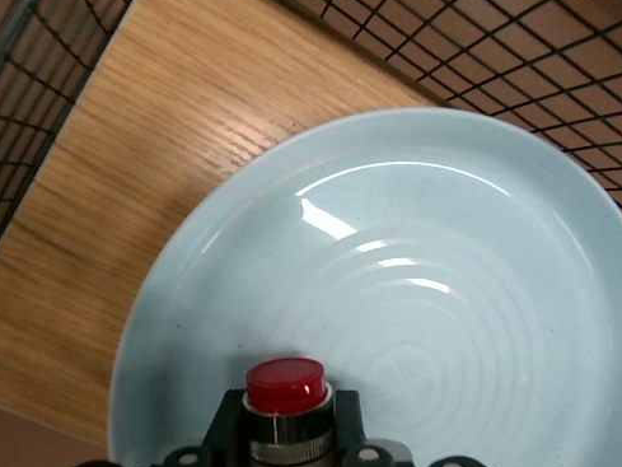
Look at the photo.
Q: Can you tell how far the plate @ (447,304) is from the camera? (Unit: inches) Return JSON.
A: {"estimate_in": 6.8}
Q: Camera-to-button range? (Unit: inches) Return JSON.
A: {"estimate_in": 5.5}
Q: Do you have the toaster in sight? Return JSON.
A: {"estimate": false}
